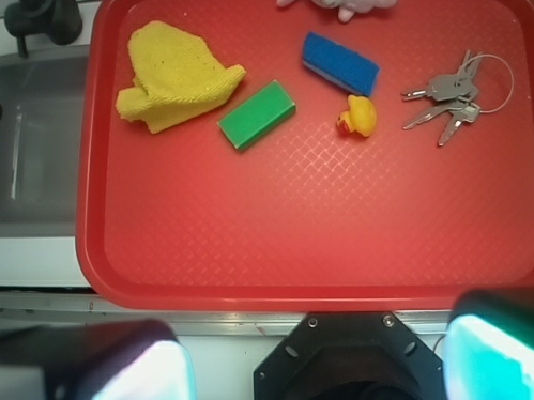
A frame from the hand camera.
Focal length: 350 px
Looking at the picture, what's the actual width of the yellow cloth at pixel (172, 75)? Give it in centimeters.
about 7.8 centimeters
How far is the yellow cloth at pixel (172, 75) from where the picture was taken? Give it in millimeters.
about 269 millimeters
